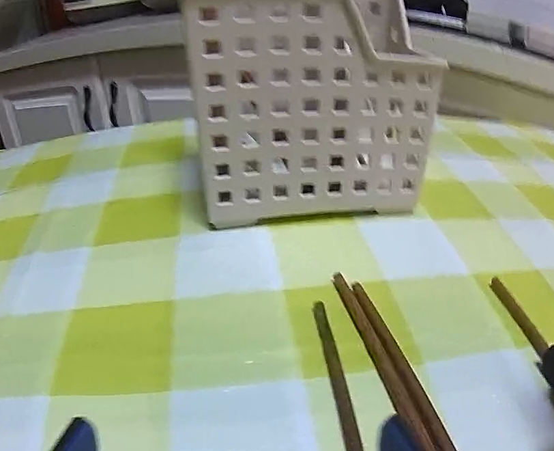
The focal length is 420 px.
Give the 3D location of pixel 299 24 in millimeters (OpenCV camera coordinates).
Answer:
(13, -104, 199)

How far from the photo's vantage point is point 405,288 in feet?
0.720

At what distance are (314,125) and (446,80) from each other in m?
0.402

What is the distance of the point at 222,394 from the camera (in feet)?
0.534

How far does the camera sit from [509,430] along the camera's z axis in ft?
0.478

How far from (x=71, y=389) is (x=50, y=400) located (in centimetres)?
1.2

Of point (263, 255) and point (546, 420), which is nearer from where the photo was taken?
point (546, 420)

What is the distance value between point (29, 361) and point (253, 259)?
0.134m

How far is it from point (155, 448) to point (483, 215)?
269 mm

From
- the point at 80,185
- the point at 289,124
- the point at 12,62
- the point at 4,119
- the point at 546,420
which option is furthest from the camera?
the point at 4,119

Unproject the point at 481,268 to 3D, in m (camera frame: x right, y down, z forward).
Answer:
(0.126, 0.021, 0.237)

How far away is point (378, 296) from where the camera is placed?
21.4 centimetres

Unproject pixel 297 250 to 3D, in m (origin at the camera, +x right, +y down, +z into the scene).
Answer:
(0.012, 0.014, 0.246)

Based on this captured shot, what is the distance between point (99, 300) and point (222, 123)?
0.116 meters

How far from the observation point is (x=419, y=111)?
9.48 inches

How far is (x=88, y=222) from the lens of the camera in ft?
0.905

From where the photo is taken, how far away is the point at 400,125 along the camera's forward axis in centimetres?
24.2

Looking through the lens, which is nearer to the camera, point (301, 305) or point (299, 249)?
point (301, 305)

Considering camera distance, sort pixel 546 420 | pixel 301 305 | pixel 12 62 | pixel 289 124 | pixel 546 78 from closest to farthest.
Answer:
pixel 546 420
pixel 301 305
pixel 289 124
pixel 546 78
pixel 12 62

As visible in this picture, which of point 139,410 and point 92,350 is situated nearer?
point 139,410

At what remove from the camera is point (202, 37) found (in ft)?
0.640

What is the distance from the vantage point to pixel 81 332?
0.622 feet

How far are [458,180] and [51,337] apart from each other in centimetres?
32.2
